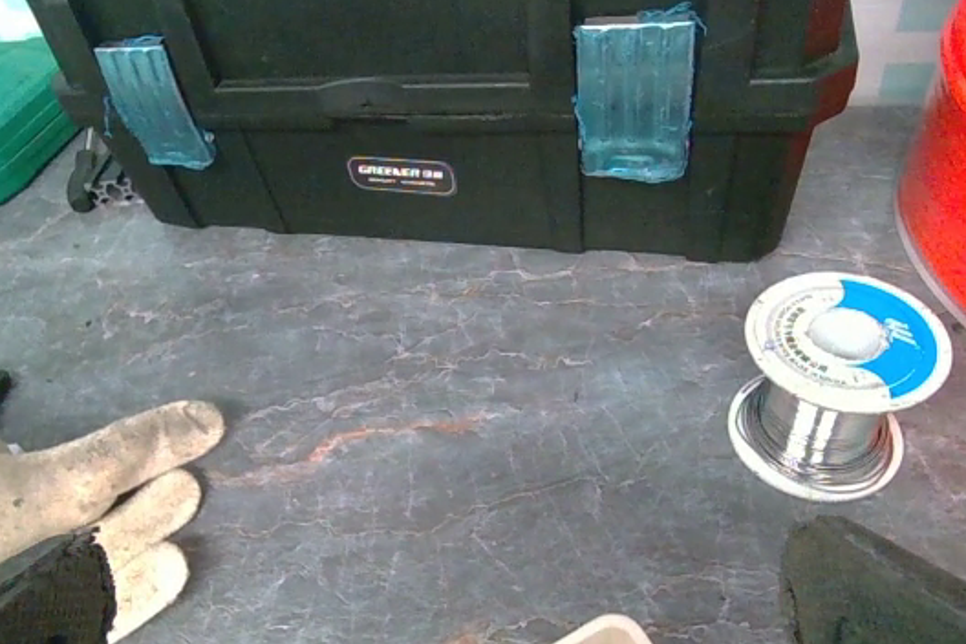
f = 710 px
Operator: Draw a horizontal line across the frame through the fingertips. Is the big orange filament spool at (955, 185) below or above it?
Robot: above
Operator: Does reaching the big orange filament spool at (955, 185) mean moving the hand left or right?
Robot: right
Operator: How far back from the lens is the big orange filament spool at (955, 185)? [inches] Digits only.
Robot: 11.8
